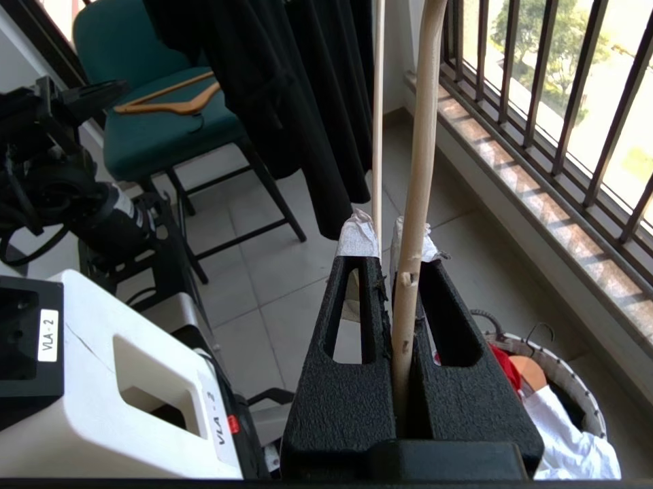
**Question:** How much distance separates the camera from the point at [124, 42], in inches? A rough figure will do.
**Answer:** 52

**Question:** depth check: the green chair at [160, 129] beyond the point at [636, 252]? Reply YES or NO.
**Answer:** YES.

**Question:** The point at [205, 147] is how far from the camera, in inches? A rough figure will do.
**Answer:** 49

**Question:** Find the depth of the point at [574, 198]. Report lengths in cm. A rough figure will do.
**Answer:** 111

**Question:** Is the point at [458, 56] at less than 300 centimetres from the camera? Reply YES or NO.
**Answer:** YES.

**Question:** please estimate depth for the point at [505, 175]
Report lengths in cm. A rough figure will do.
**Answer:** 127

